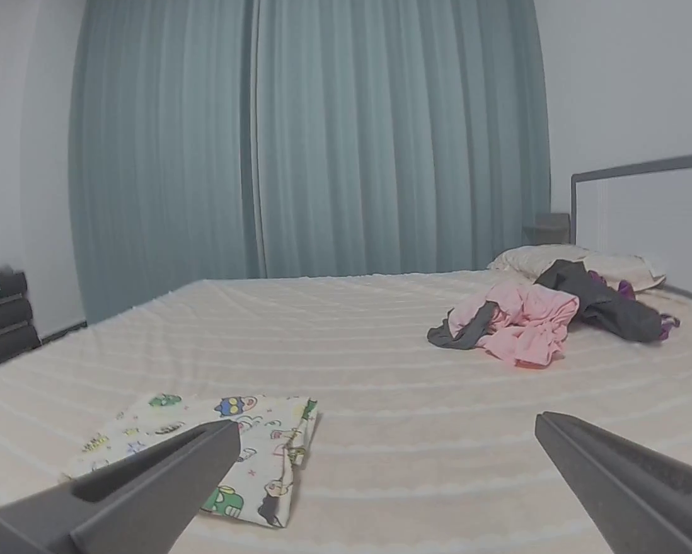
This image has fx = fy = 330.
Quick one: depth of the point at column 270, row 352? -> 0.74 meters
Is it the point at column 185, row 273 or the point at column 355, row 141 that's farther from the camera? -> the point at column 185, row 273
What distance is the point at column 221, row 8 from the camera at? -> 1.66 meters
